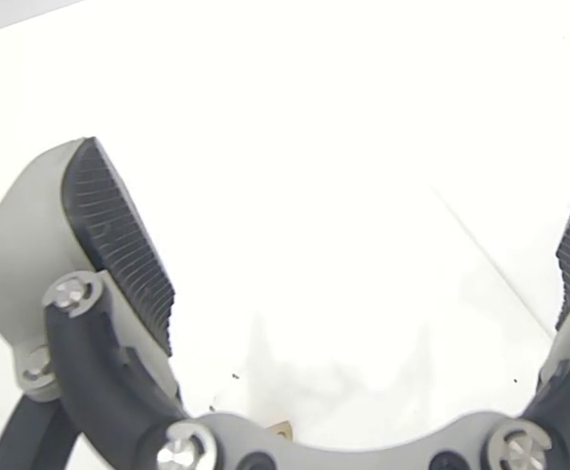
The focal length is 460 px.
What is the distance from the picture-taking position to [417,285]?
0.35 m

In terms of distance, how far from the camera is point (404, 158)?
374 millimetres

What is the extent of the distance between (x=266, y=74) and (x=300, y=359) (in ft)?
0.76

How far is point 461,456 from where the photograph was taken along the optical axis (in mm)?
66

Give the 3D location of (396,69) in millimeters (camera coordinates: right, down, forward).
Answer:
(99, -149, 395)

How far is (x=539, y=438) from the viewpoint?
0.211 ft

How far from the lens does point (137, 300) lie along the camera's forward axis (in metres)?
0.10

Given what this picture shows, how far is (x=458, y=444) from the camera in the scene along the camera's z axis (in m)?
0.07

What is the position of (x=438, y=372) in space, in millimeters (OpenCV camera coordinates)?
(111, 99, 337)

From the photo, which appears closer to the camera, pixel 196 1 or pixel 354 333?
pixel 354 333

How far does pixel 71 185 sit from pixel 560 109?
0.43 metres

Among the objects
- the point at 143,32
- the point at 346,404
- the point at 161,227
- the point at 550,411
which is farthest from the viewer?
the point at 143,32

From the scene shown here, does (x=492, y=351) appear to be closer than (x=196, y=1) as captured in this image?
Yes

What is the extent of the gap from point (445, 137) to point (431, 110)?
0.092 ft

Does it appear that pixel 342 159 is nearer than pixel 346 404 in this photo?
No

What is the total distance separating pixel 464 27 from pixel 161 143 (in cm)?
30.2

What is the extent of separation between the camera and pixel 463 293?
348 mm

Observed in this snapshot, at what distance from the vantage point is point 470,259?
35.3 centimetres

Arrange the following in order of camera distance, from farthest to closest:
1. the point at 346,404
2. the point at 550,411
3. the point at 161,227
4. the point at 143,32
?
1. the point at 143,32
2. the point at 161,227
3. the point at 346,404
4. the point at 550,411

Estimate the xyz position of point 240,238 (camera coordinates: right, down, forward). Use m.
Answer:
(-0.033, 0.002, 0.361)

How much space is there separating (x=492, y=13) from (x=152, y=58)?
1.079ft

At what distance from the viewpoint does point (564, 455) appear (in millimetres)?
65

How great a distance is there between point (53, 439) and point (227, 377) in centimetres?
25.7
